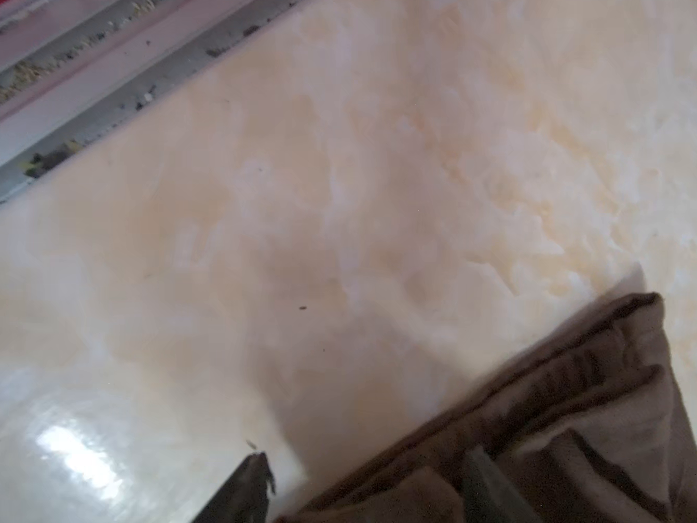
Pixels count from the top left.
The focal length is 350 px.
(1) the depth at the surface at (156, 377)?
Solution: 10.9cm
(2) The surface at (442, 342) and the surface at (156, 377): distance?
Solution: 9.8cm
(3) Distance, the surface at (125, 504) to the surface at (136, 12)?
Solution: 17.1cm
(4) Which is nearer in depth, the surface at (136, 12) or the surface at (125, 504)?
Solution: The surface at (125, 504)
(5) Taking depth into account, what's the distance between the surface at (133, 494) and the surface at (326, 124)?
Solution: 12.6cm
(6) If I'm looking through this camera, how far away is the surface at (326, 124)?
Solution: 12.0cm
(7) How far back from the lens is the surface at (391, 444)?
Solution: 12.7cm
